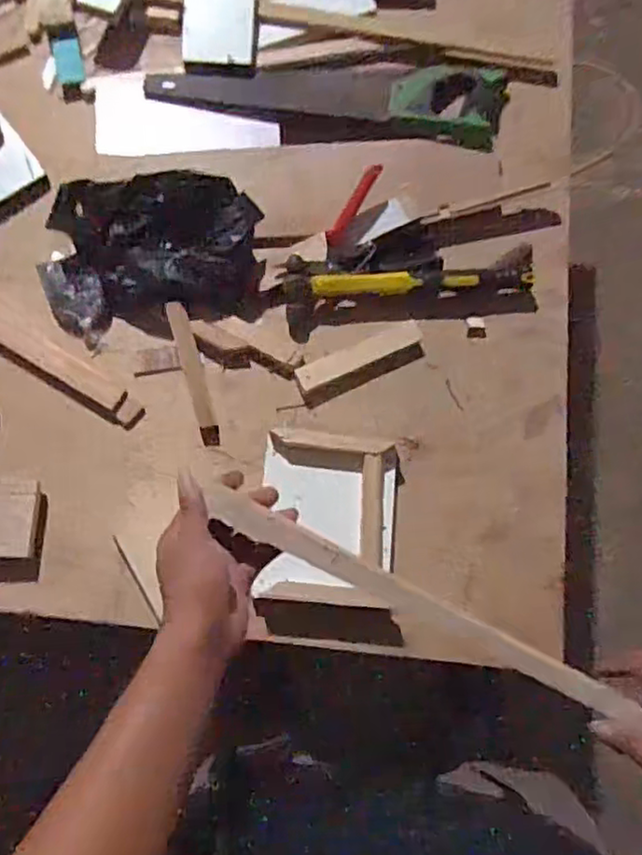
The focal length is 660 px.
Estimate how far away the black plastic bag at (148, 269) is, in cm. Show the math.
Endpoints: (37, 265), (263, 266)
Physical size ≈ 25.4 cm
Apparent size = √((263 - 37)² + (266 - 265)²) = 226 px
Depth = focal length × physical size / apparent size = 660 × 25.4 / 226 = 74.2 cm
